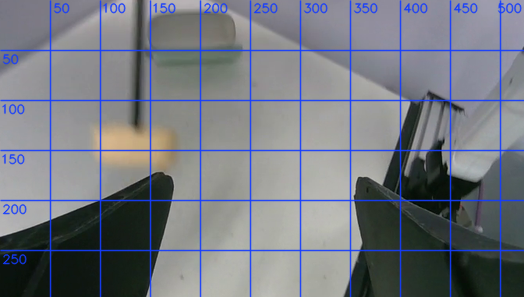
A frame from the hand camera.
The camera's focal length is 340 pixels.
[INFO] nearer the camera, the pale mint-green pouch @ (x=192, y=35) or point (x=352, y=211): Point (x=352, y=211).
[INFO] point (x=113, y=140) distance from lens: 8.7 in.
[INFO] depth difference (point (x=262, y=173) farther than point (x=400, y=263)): 19.8 in.
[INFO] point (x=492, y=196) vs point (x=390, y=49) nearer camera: Point (x=492, y=196).
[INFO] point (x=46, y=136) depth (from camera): 22.2 in.
